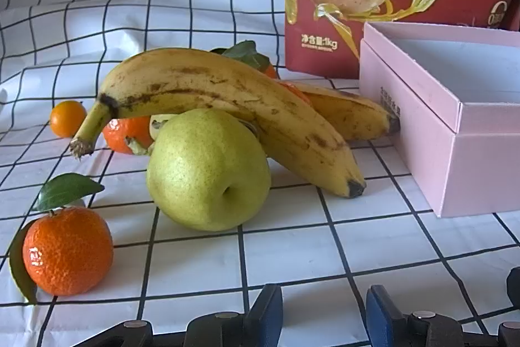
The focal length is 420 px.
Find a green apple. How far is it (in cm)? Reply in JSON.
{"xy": [209, 170], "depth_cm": 17.8}
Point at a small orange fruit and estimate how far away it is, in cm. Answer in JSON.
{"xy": [67, 248], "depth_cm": 15.4}
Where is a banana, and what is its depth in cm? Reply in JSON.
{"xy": [159, 80], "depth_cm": 19.2}
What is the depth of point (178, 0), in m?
0.417
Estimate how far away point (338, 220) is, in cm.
22.1
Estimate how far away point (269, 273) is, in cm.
18.8
